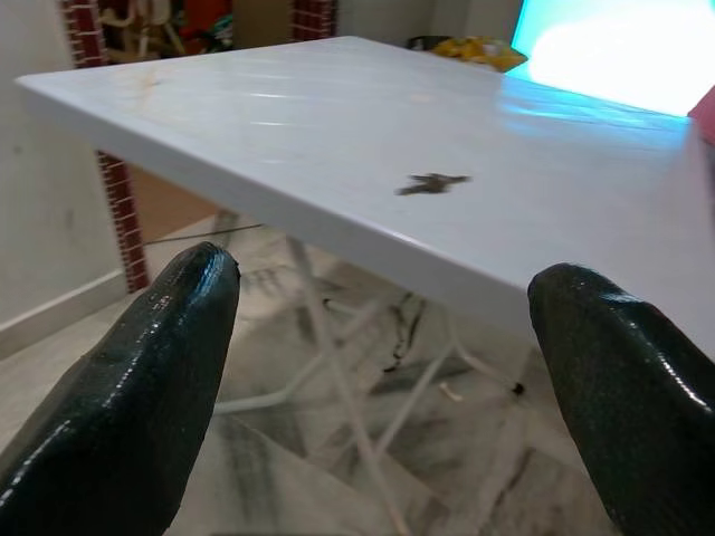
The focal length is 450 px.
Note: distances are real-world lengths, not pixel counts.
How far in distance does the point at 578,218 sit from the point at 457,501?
0.714 meters

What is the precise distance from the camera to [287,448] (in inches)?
36.88

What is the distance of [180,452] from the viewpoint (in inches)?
2.69

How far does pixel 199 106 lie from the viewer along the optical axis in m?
0.499

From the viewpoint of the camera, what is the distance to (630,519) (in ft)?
0.225

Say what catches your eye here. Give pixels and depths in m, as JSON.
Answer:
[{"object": "keys", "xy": [430, 182], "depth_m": 0.384}]

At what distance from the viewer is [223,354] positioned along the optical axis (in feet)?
0.294

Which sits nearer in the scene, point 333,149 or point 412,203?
point 412,203

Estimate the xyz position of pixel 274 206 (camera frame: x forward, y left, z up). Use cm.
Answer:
(35.2, 6.4, 4.7)

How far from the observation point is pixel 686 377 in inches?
2.45

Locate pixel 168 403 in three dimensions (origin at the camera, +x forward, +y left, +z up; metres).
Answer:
(0.064, 0.027, -0.020)

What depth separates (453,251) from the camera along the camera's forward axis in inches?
11.41

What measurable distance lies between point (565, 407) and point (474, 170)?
35.8 cm

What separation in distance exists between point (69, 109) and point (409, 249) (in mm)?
415

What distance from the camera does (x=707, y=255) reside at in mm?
329

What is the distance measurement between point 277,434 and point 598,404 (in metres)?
0.967

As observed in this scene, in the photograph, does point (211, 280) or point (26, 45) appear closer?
point (211, 280)

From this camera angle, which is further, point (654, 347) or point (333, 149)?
point (333, 149)
